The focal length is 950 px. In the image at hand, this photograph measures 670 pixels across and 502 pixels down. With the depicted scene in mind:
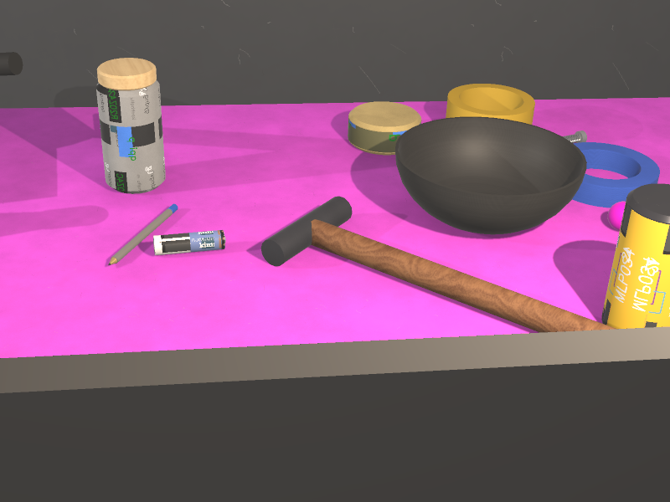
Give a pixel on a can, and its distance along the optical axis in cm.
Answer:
(380, 125), 107.2 cm

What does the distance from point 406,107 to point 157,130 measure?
0.31 meters

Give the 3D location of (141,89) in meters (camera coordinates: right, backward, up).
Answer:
(-0.190, -0.932, 0.158)

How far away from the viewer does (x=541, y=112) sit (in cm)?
121.6

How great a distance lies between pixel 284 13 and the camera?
132.2cm

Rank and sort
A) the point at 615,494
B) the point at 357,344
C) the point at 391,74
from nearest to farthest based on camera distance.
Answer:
the point at 357,344 < the point at 615,494 < the point at 391,74

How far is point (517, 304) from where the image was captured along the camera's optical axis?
2.583 ft

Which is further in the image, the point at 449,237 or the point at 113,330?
the point at 449,237

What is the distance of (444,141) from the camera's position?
1015 millimetres

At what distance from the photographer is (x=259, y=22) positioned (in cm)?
132.4

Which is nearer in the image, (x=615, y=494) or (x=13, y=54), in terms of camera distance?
(x=615, y=494)

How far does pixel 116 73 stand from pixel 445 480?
0.67 meters

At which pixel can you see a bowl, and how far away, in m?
(488, 170), 1.019 m

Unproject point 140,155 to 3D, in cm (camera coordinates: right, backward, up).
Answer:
(-19.7, -95.9, 9.7)

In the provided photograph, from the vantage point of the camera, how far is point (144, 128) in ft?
3.11

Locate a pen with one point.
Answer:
(143, 234)

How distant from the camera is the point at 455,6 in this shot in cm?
134.7

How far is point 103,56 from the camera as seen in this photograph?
1322 millimetres

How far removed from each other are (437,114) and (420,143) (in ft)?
0.70

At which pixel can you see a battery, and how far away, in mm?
(188, 242), 875 mm

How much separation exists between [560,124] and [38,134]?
63.2 cm
